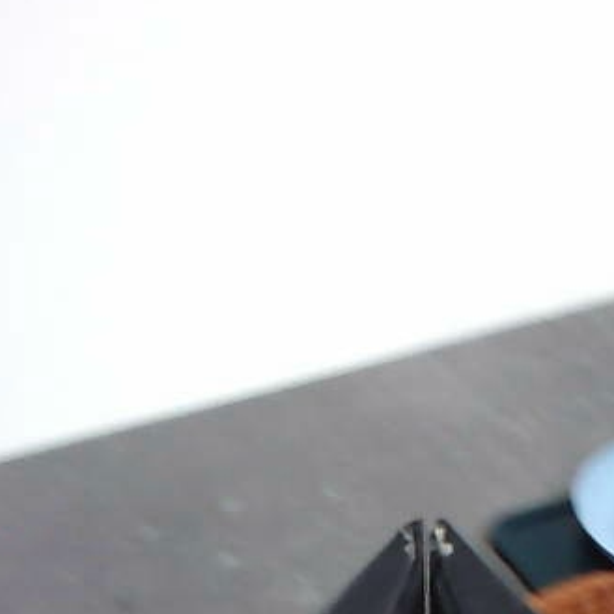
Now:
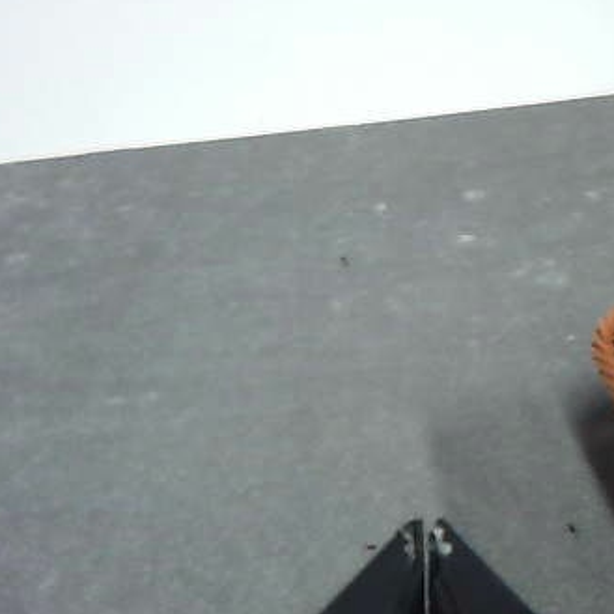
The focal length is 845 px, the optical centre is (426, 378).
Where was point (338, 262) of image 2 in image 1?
[119, 607]
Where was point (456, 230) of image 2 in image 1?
[220, 551]
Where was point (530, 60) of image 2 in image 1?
[266, 359]
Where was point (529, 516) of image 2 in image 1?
out of view
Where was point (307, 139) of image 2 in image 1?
[72, 455]
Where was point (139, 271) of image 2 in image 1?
out of view
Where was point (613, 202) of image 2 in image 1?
[346, 500]
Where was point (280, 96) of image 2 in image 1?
[42, 421]
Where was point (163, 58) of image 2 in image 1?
out of view
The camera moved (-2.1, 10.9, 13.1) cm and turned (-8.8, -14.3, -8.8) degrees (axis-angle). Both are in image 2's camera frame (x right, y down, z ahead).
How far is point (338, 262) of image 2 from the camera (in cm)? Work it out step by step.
In image 1: (119, 607)
Lens distortion: small
Without the rotation = (119, 607) rotated by (8.8, 14.3, 8.8) degrees = (328, 433)
Shift in y = 433 - 262 = 171 px
Pixels from centre = 433 - 378 = 55 px
Depth = (focal length * move down - pixels from centre * move ahead) / shift = (845 * 10.9 - 55 * 13.1) / 171 = (9210.5 - 720.5) / 171 = 8490 / 171 = 49.6 cm
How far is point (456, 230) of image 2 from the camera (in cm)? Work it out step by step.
In image 1: (220, 551)
Lens distortion: small
Without the rotation = (220, 551) rotated by (8.8, 14.3, 8.8) degrees = (423, 400)
Shift in y = 400 - 230 = 170 px
Pixels from centre = 400 - 378 = 22 px
Depth = (focal length * move down - pixels from centre * move ahead) / shift = (845 * 10.9 - 22 * 13.1) / 170 = (9210.5 - 288.2) / 170 = 8922.3 / 170 = 52.5 cm
